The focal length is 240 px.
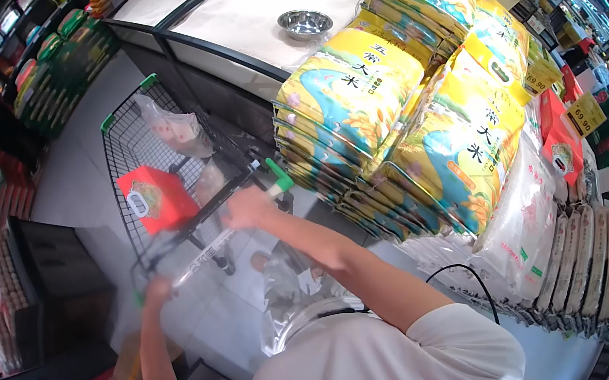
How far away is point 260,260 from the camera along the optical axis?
4.706 ft

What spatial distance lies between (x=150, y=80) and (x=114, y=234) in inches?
43.49

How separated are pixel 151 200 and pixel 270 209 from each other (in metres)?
0.518

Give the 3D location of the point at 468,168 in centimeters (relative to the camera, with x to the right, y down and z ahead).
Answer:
(35.6, -5.1, 42.7)

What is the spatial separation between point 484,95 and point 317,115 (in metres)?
0.446

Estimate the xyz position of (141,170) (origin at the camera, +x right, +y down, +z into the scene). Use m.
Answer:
(-0.630, -0.084, 0.760)

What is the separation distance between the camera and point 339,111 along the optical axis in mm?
564

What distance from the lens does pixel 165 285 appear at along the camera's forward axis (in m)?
0.454

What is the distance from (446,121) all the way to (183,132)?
0.824m

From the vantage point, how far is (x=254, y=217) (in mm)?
472

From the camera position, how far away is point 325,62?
0.592 metres

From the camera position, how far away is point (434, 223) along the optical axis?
1.978ft

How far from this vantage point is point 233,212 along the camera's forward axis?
48.4cm

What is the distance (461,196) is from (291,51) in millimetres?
772

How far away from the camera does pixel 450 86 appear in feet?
1.542

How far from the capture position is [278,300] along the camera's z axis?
0.716 metres

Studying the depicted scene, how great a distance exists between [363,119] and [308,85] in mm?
167

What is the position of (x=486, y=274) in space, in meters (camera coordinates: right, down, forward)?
(0.722, 0.324, 0.689)
